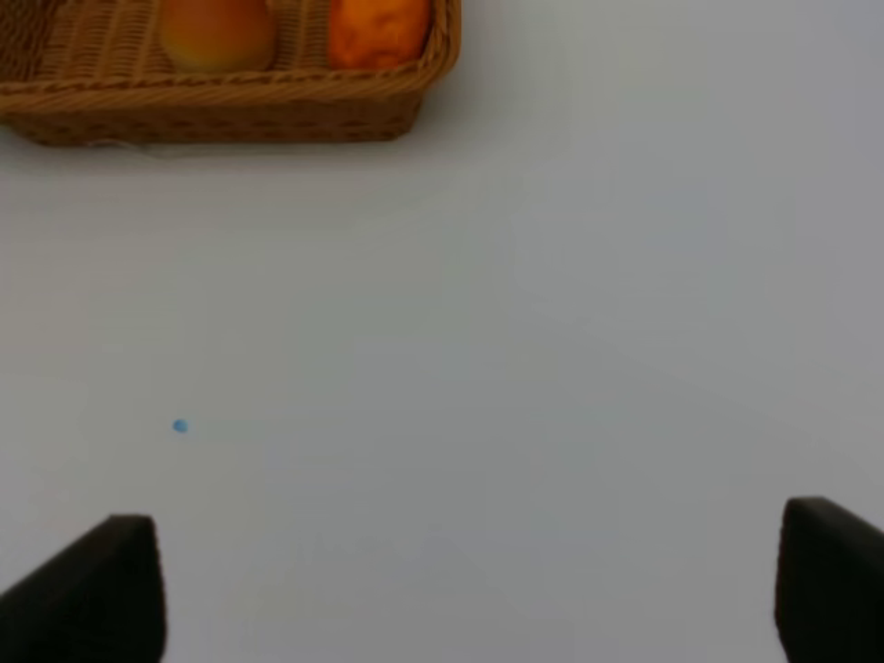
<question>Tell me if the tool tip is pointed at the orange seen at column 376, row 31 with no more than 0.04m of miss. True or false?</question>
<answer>False</answer>
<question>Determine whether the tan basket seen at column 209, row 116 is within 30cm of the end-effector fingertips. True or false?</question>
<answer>False</answer>
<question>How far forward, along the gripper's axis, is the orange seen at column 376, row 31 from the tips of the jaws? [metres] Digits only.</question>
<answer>0.373</answer>
